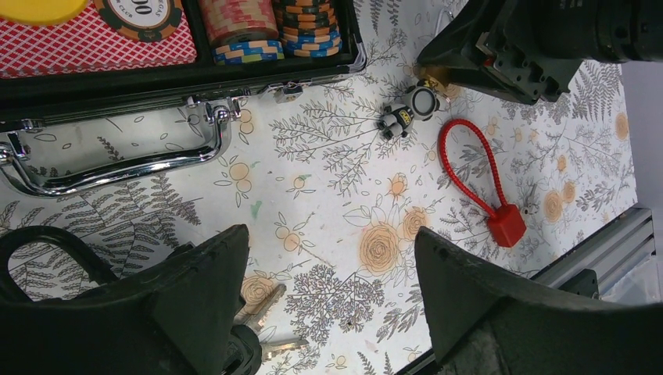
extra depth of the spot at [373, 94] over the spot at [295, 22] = 2.8 inches
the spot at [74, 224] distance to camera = 6.9 inches
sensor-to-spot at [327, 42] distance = 8.1 inches
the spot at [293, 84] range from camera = 7.8 inches
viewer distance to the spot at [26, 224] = 6.6 inches
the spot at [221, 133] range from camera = 7.5 inches
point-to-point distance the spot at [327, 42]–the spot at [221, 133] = 3.3 inches
